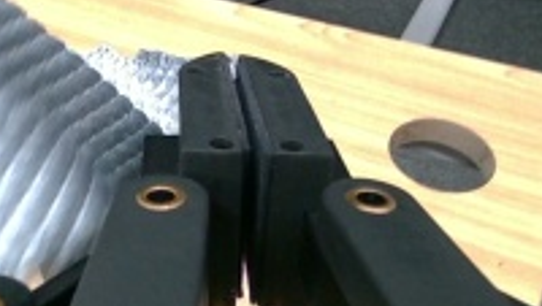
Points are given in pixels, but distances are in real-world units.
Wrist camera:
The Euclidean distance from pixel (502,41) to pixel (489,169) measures 1222 millimetres.
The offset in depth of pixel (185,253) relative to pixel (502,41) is -1359 millimetres.
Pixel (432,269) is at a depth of 65 millimetres.
